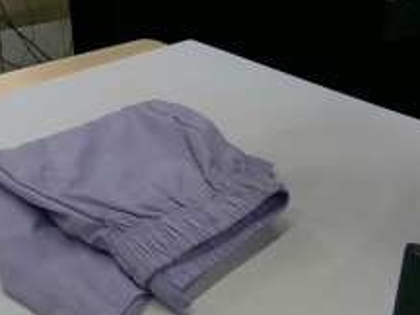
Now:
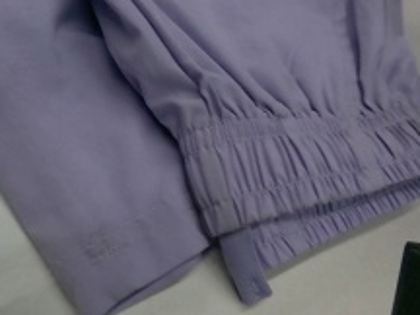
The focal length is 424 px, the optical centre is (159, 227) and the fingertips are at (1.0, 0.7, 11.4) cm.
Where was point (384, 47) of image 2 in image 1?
[216, 158]
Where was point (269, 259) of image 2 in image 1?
[179, 285]
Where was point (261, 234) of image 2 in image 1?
[168, 274]
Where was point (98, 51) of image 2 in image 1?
[58, 232]
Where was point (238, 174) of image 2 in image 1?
[141, 251]
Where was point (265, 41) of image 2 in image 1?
[144, 188]
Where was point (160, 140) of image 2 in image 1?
[102, 256]
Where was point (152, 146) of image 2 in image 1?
[98, 260]
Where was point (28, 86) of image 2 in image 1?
[29, 260]
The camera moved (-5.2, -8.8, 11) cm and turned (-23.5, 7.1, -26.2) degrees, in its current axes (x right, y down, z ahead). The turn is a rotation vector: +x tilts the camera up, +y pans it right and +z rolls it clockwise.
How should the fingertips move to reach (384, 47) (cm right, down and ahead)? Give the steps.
Same point in image 1: (216, 158)
Lens distortion: small
Corrected for the turn = (216, 158) rotated by (23.5, -7.1, 26.2) degrees = (240, -9)
Parallax in x = 240 - 384 = -144 px
Pixels from centre = 240 - 159 = 81 px
Depth = (focal length × move right - pixels from centre × move ahead) / parallax = (424 × (-5.2) - 81 × 11) / (-144) = (-2204.8 - 891) / (-144) = -3095.8 / (-144) = 21.5 cm
Right of the camera ≈ 11.5 cm
Down from the camera ≈ -9.3 cm
From the fingertips = (right, down, depth) - fingertips = (11.5, -9.3, 21.5) - (1.0, 0.7, 11.4) = (10.5, -10.0, 10.1) cm
Would the fingertips close on that exact spot? no
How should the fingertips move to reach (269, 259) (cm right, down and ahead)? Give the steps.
Same point in image 1: (179, 285)
Lens distortion: small
Corrected for the turn = (179, 285) rotated by (23.5, -7.1, 26.2) degrees = (139, 104)
Parallax in y = 104 - 259 = -155 px
Pixels from centre = 104 - 227 = -123 px
Depth = (focal length × move down - pixels from centre × move ahead) / parallax = (424 × (-8.8) - (-123) × 11) / (-155) = (-3731.2 - (-1353)) / (-155) = -2378.2 / (-155) = 15.3 cm
Right of the camera = (x - centre x) × depth / focal length = (269 - 159) × 15.3 / 424 = 4.0 cm
Down from the camera = (y - centre y) × depth / focal length = (259 - 227) × 15.3 / 424 = 1.2 cm
From the fingertips = (right, down, depth) - fingertips = (4.0, 1.2, 15.3) - (1.0, 0.7, 11.4) = (3.0, 0.5, 3.9) cm
Would the fingertips close on that exact spot? no
